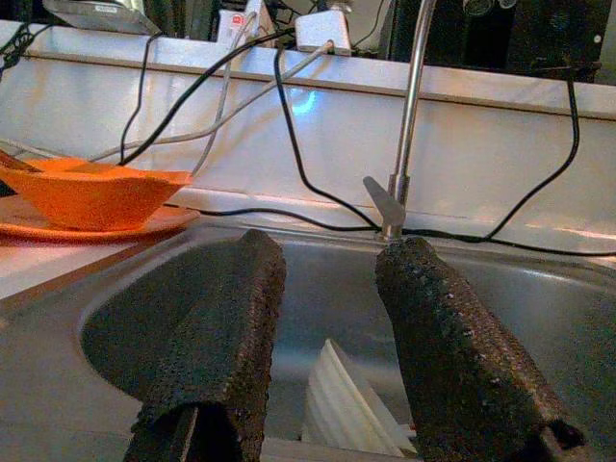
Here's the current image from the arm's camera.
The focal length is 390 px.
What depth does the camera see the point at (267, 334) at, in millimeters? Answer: roughly 71mm
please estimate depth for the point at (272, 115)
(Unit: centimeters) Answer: roughly 54.6cm
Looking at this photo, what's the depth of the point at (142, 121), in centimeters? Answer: roughly 55.0cm
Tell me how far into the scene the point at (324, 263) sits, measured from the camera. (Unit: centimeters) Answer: roughly 48.4cm
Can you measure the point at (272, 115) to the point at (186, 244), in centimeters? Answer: roughly 24.3cm
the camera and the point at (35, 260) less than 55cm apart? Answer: yes
